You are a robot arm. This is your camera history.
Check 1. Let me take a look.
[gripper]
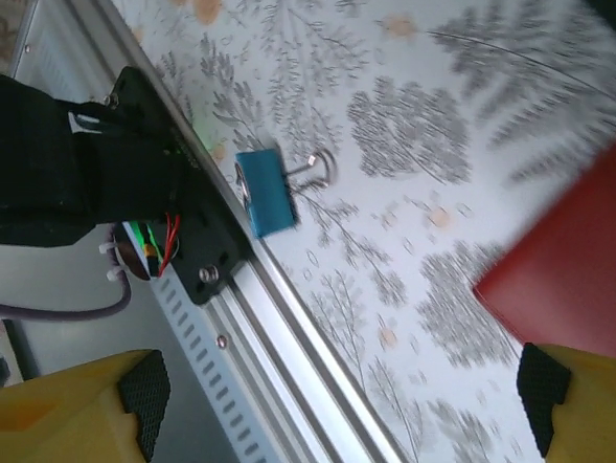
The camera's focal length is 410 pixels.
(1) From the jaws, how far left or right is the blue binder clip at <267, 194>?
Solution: left by 1.7 in
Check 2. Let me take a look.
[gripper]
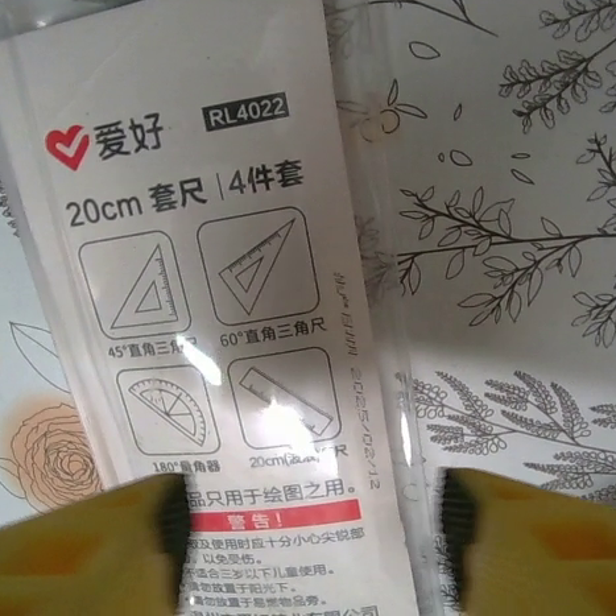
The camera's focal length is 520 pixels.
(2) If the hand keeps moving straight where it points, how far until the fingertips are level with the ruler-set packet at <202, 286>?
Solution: 1.5 in
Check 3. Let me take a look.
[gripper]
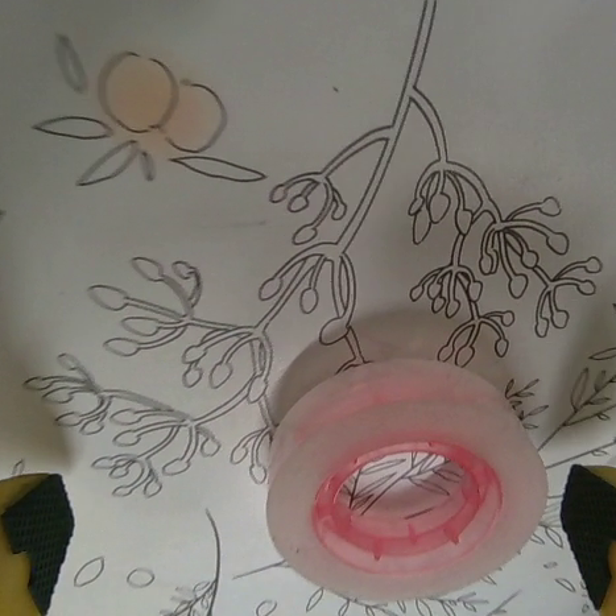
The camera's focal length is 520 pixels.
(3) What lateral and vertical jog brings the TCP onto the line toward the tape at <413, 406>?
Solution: right by 0.6 in and up by 0.8 in
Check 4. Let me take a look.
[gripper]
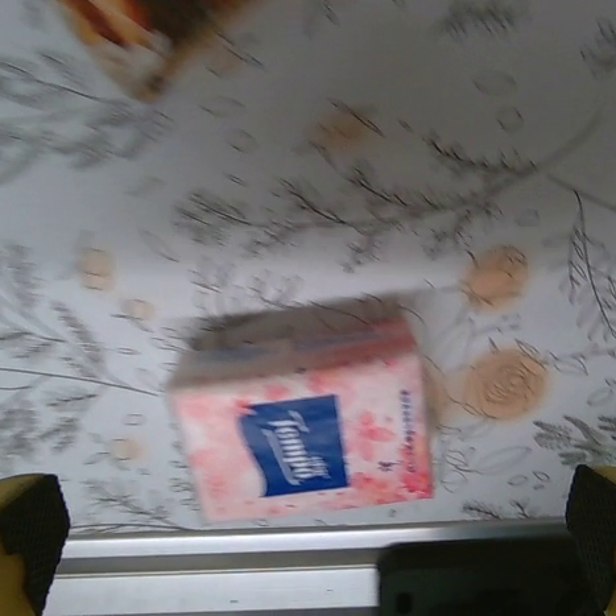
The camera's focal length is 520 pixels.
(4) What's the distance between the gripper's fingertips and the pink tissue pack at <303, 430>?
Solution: 2.3 in
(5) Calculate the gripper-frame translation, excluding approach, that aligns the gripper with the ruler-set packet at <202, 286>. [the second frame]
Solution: left by 1.0 in and up by 1.0 in
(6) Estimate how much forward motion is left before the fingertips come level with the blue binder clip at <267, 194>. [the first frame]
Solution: 6.3 in
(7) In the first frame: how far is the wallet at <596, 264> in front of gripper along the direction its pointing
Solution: 2.3 in
